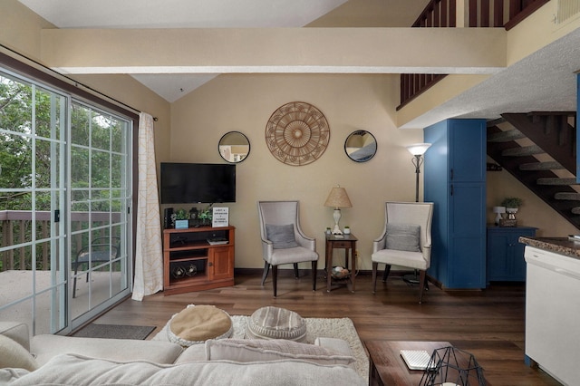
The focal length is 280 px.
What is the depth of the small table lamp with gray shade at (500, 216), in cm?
378.3
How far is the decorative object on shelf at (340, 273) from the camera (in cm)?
371.5
